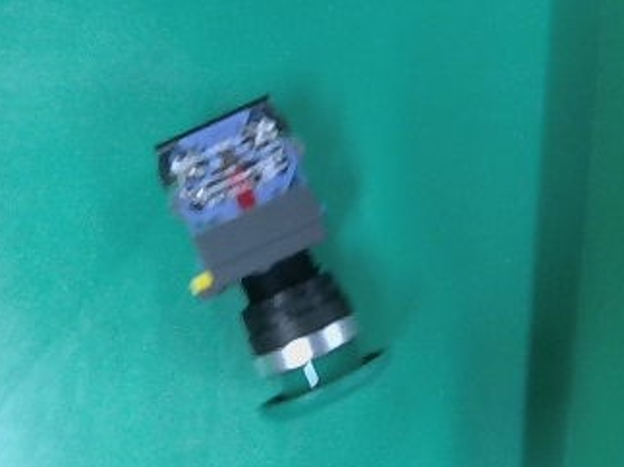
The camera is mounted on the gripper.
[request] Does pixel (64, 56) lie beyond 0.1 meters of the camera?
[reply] yes
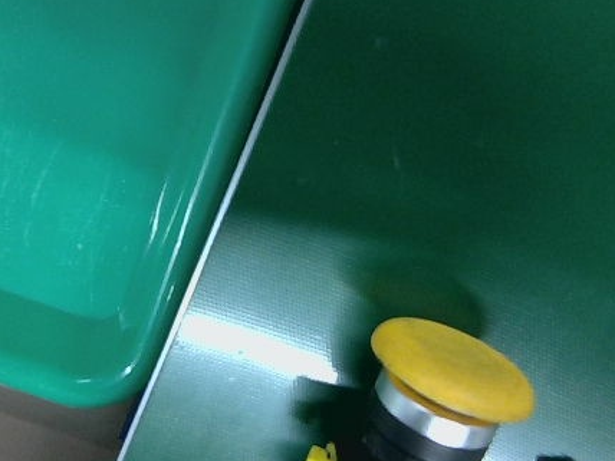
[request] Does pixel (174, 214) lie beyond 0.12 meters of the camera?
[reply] yes
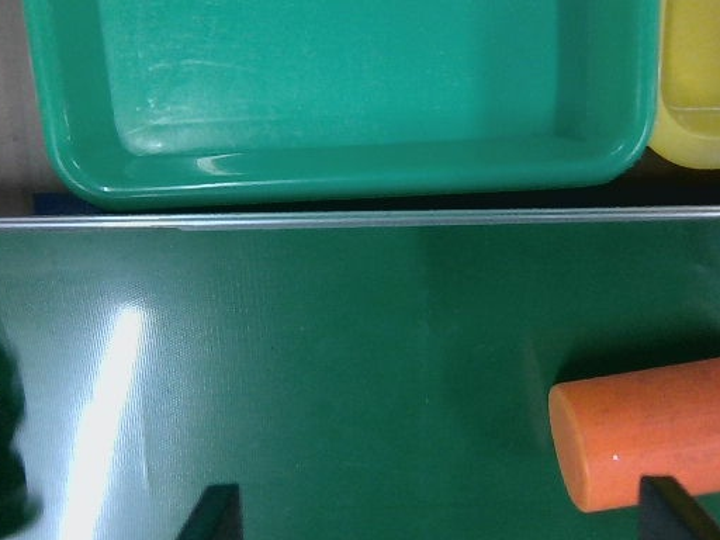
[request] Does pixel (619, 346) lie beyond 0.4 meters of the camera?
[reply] no
